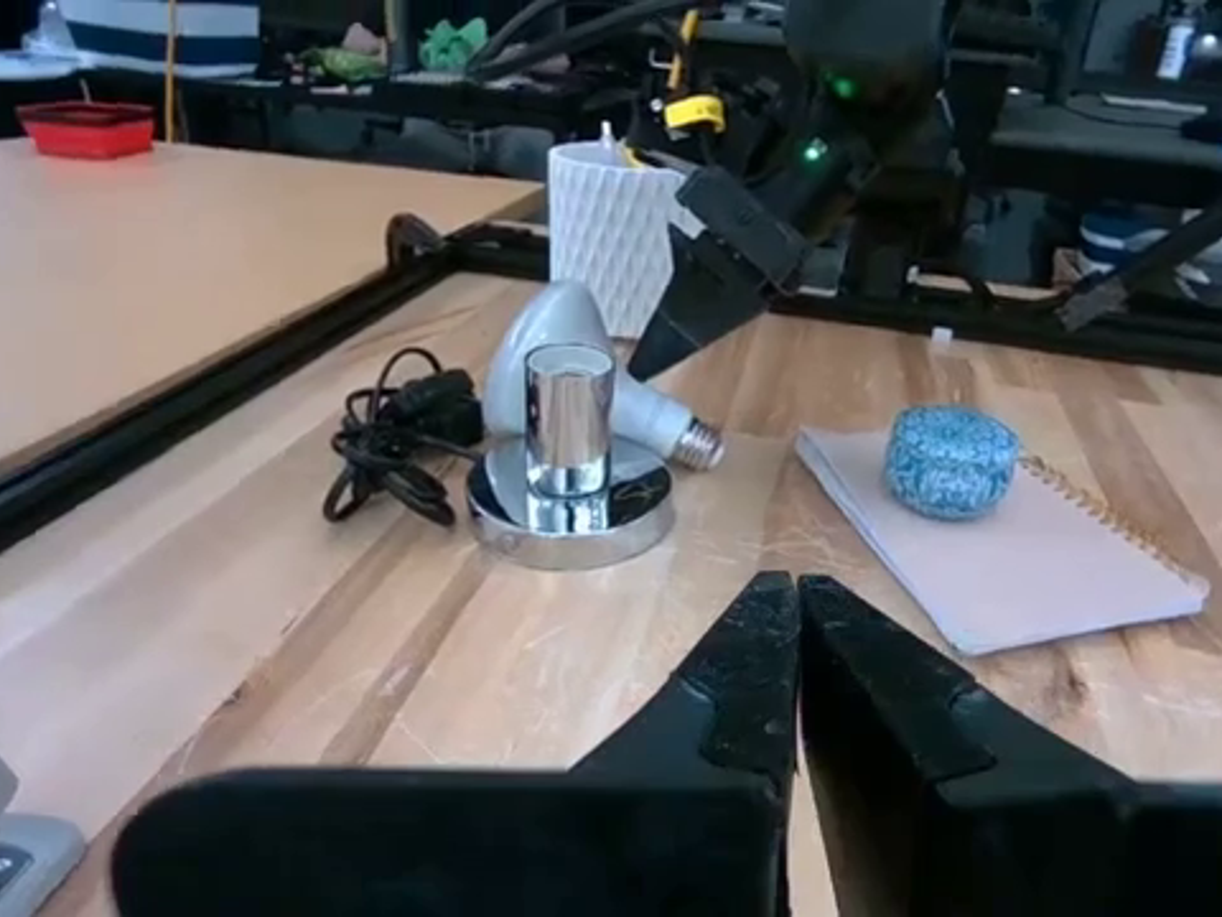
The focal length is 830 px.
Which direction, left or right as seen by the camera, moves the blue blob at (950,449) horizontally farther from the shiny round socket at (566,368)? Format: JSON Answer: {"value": "right"}
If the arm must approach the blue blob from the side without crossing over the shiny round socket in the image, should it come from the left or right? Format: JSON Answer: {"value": "right"}
